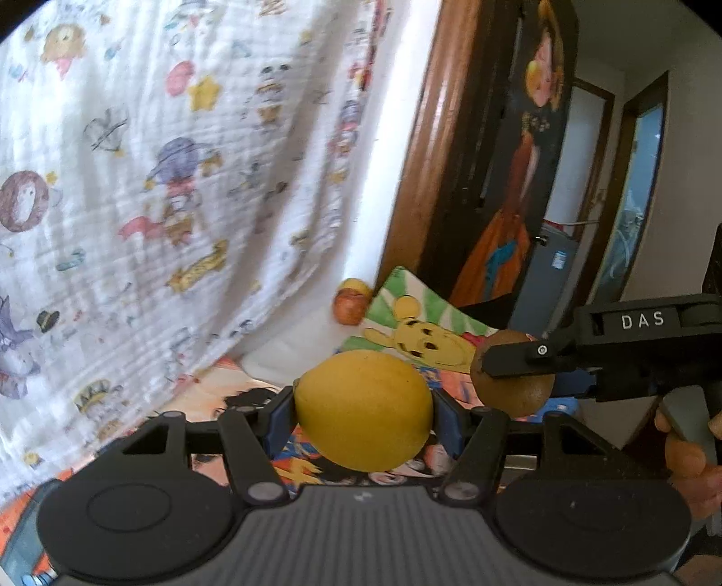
Q: From where the camera stands, is the surface at (186,373) or the surface at (188,125) closer?
A: The surface at (188,125)
Q: The surface at (387,128): less than 30 centimetres from camera?
A: Nope
Q: Tell me how far into the scene the surface at (237,80) sits, measured from the camera. Use centimetres. Round it.
A: 21 centimetres
